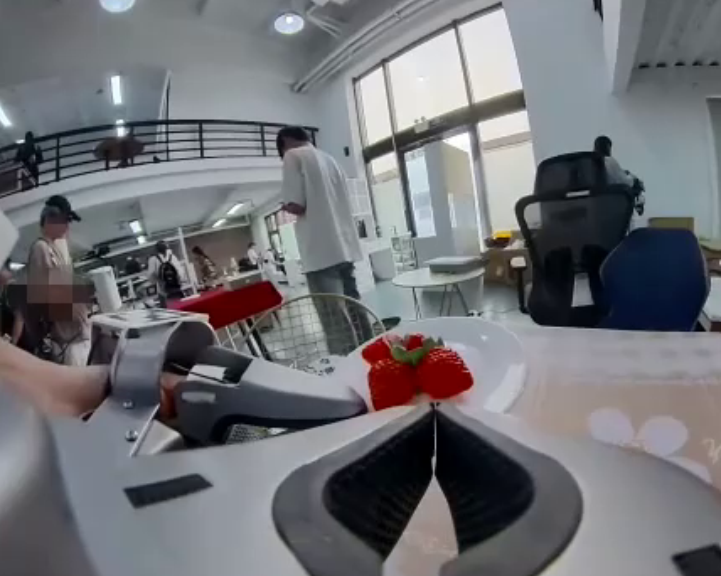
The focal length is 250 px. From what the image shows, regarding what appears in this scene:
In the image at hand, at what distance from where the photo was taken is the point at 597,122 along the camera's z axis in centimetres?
181.8

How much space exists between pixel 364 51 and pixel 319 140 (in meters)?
2.24

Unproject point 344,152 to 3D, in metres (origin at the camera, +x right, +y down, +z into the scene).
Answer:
(-0.456, -2.914, 5.204)

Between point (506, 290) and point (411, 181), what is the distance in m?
2.91

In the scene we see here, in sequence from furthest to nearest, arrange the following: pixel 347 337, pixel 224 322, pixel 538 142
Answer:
pixel 538 142
pixel 224 322
pixel 347 337

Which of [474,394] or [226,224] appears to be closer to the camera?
[474,394]

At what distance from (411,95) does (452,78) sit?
2.899 ft

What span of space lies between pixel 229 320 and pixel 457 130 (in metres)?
4.29

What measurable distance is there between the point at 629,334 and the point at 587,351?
0.12 metres

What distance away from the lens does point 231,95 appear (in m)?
4.45

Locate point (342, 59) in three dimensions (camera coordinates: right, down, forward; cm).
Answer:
(-66.5, -465.5, 427.3)

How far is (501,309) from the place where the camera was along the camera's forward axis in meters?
2.31

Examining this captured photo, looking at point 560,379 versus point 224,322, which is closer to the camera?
point 560,379

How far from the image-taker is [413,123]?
13.843 ft

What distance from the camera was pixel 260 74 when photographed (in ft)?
15.36

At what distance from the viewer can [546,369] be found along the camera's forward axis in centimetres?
35.8

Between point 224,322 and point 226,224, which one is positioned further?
point 226,224

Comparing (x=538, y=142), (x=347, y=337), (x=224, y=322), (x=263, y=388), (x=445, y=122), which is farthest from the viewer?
(x=445, y=122)

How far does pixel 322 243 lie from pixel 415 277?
0.51m

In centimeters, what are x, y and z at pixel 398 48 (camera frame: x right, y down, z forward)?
(42.2, -472.0, 383.3)

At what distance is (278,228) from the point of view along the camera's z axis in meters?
6.49

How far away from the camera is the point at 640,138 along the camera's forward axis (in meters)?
1.48

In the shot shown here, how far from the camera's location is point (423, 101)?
12.909ft
